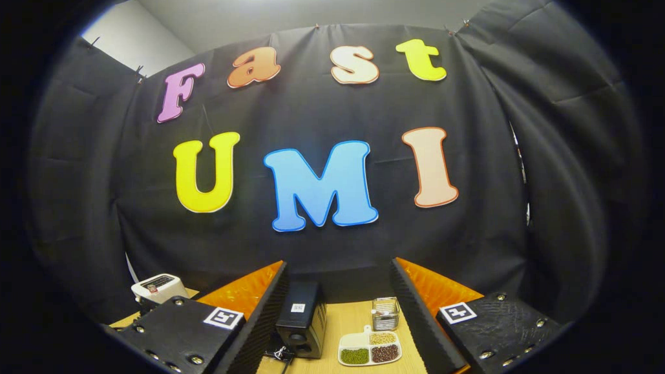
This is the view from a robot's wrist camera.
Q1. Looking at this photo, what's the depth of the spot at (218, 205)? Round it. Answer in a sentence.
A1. Relative to the camera, the spot at (218, 205) sits at a depth of 64 cm.

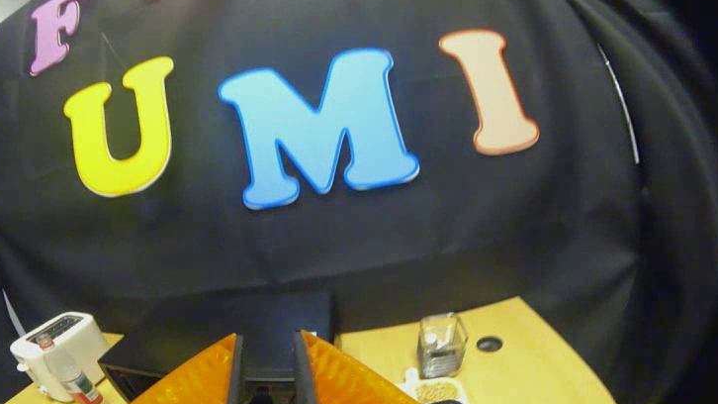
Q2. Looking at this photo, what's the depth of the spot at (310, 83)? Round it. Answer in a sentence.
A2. Relative to the camera, the spot at (310, 83) sits at a depth of 55 cm.

